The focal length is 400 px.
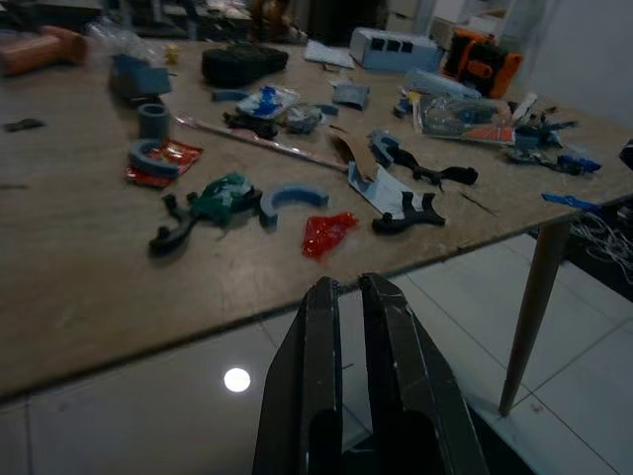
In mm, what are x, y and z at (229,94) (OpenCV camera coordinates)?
(-125, -197, 557)

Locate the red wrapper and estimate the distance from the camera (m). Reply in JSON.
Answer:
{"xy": [328, 234], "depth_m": 0.343}

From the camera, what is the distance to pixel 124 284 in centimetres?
27.0

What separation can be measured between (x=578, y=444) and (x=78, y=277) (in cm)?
112.7

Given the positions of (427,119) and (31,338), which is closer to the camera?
(31,338)

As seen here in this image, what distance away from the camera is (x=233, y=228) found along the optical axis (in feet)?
1.121

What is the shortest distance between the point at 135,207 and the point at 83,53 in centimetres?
36.3

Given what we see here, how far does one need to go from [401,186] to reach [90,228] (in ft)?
0.971

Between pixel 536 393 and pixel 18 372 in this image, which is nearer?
pixel 18 372

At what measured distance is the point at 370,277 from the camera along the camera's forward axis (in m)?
0.099

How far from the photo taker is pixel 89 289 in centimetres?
26.2

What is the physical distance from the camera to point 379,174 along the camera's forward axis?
0.439m

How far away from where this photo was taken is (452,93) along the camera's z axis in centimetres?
68.8

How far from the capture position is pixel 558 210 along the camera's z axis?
0.455 meters

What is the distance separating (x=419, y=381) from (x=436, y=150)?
0.524 m

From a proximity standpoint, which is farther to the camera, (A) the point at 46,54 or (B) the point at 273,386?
(A) the point at 46,54

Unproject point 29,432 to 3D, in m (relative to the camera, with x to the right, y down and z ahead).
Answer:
(-0.607, 0.412, 0.833)

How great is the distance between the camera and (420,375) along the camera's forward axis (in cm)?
7.2
